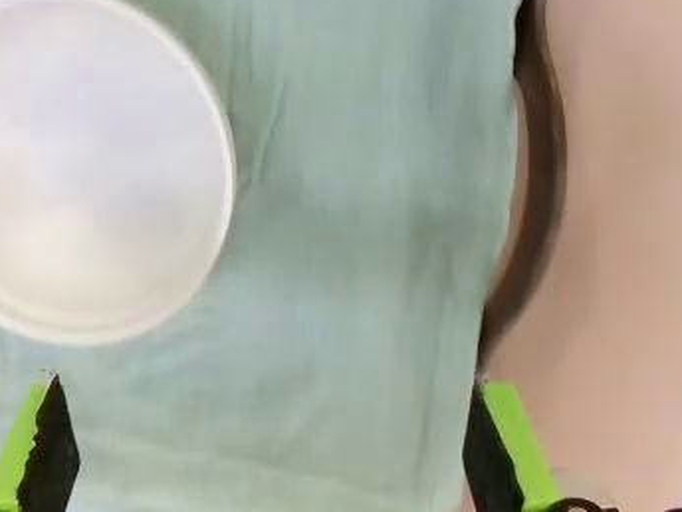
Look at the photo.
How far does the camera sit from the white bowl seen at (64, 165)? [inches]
~9.7 inches
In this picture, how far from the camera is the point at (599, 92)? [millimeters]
~247 millimeters
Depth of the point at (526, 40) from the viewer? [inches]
~8.6 inches
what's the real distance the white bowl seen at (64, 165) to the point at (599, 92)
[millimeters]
~197 millimeters
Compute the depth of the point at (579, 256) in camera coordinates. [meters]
~0.271 meters
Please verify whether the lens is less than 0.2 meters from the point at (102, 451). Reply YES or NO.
NO
